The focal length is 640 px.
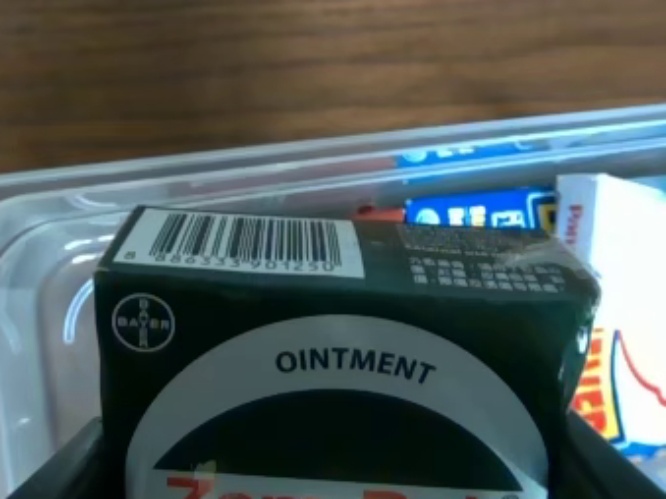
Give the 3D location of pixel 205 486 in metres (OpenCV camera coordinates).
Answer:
(-0.015, 0.028, 0.077)

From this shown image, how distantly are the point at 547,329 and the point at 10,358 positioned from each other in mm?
186

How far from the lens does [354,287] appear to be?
0.233ft

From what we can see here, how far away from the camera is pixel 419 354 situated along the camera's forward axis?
7.3 cm

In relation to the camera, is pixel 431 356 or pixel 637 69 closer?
pixel 431 356

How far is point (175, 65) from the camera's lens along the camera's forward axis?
8.96 inches

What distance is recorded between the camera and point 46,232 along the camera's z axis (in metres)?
0.209

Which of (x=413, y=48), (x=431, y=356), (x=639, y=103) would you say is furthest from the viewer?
(x=639, y=103)

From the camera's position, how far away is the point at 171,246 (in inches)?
2.97

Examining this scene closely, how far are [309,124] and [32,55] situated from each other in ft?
0.329

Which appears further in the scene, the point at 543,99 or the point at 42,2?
the point at 543,99

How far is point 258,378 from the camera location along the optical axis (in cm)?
7.3

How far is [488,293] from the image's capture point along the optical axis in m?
0.072

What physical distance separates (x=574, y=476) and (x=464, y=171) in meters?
0.169

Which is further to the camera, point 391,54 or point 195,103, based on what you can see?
point 391,54

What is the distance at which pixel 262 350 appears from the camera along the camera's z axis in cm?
7.2

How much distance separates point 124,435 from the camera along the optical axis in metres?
0.076

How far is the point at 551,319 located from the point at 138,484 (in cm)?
5.3

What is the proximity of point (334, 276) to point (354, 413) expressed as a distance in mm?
16

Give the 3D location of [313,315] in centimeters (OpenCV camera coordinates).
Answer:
(-0.2, 0.7, 7.1)

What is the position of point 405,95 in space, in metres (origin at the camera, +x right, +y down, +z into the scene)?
(0.029, -0.062, 0.254)

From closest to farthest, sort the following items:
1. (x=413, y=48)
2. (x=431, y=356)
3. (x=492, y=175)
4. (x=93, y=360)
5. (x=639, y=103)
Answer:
1. (x=431, y=356)
2. (x=93, y=360)
3. (x=492, y=175)
4. (x=413, y=48)
5. (x=639, y=103)
